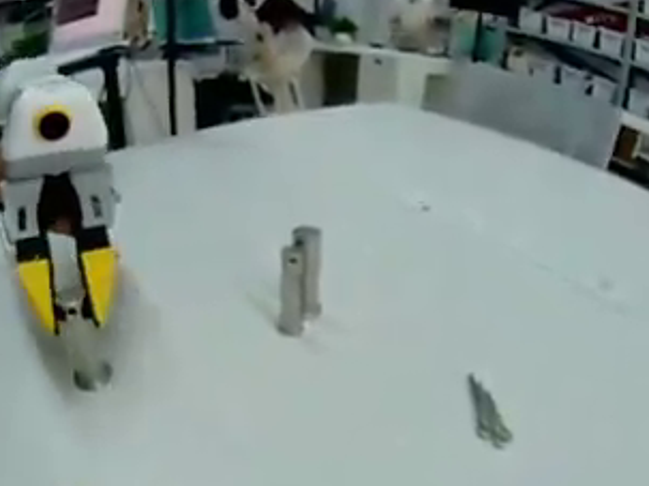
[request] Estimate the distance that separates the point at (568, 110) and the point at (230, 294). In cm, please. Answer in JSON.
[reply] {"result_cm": 96.1}
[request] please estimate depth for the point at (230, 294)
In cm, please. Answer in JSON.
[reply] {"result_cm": 34.4}
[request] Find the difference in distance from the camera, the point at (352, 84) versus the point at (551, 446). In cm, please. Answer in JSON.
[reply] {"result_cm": 358.7}
